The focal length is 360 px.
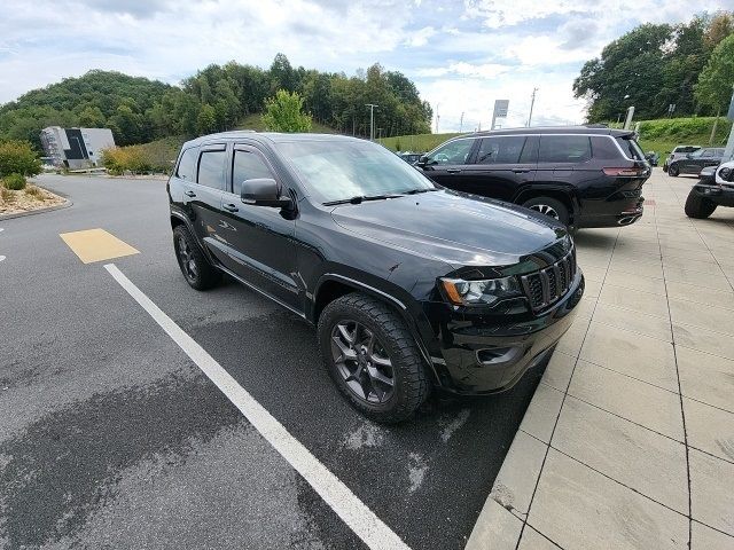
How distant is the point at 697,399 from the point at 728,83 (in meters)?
47.3

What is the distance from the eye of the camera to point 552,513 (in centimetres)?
169

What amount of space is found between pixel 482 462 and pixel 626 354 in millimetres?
1752

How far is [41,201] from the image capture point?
1367 centimetres

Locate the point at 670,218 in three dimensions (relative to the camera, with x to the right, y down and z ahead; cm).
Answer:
(670, -125, 798)

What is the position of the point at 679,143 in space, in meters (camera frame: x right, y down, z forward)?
(32.94, -13.84, 38.09)

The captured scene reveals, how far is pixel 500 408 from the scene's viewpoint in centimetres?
241

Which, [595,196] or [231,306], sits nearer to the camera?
[231,306]

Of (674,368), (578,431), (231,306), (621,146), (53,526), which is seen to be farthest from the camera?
(621,146)

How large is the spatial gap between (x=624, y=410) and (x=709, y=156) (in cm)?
2327

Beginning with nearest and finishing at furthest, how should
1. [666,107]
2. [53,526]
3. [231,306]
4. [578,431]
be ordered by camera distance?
[53,526], [578,431], [231,306], [666,107]

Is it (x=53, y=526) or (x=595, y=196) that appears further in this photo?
(x=595, y=196)

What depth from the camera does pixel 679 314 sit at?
140 inches

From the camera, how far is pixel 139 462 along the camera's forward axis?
6.55 ft

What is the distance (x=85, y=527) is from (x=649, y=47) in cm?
9354

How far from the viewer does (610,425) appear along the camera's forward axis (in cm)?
221

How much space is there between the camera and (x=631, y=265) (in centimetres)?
499

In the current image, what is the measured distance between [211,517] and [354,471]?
71 cm

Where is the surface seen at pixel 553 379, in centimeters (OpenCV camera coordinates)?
(136, 76, 263)

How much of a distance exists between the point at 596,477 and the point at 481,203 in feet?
6.08

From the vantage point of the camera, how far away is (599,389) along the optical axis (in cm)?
252

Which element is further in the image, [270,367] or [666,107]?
[666,107]

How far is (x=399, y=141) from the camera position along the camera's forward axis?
65875 mm
